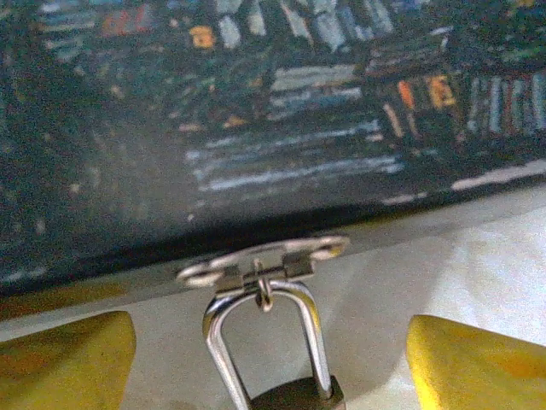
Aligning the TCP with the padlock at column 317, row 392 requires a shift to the right.
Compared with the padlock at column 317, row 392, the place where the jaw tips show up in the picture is higher.
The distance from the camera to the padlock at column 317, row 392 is 9 cm.
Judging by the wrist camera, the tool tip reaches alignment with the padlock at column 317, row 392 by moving down.
